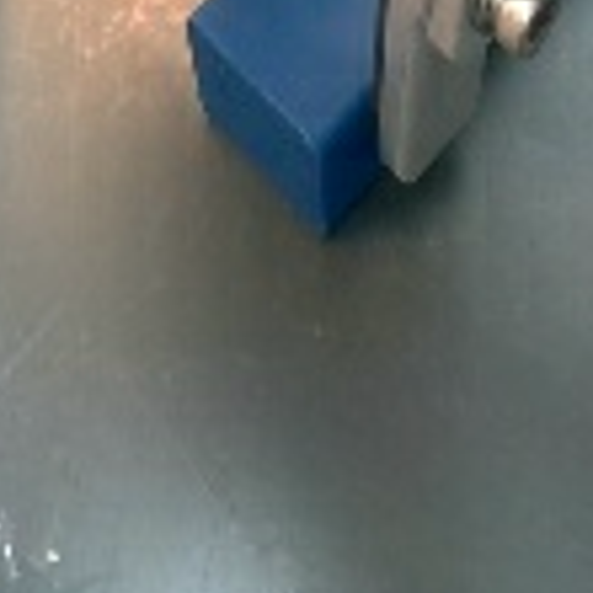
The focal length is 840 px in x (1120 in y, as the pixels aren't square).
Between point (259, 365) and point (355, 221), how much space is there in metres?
0.026

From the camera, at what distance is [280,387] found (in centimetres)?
13.5

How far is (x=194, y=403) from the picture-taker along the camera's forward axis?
13.5 cm

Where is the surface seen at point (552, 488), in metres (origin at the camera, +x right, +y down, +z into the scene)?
(0.038, 0.021, 0.126)

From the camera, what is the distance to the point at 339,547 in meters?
0.125

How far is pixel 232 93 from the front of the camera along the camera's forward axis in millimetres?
143

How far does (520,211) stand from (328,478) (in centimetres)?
4.9

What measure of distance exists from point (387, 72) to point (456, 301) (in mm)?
32

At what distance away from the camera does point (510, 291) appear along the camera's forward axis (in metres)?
0.138

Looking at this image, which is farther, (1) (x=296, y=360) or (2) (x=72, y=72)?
(2) (x=72, y=72)

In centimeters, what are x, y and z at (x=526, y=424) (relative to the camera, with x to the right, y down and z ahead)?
(3.5, 1.5, 13.0)

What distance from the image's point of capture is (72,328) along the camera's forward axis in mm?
141

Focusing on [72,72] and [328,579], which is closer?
[328,579]

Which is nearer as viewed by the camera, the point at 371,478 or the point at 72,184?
the point at 371,478

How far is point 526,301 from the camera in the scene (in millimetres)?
138

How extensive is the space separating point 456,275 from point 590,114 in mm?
36

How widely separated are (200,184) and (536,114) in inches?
2.45

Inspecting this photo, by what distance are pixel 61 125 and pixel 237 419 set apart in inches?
2.26

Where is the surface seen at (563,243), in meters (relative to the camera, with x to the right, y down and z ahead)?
(0.045, -0.007, 0.141)

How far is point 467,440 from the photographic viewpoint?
130 mm

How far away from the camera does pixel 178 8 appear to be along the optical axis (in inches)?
6.54
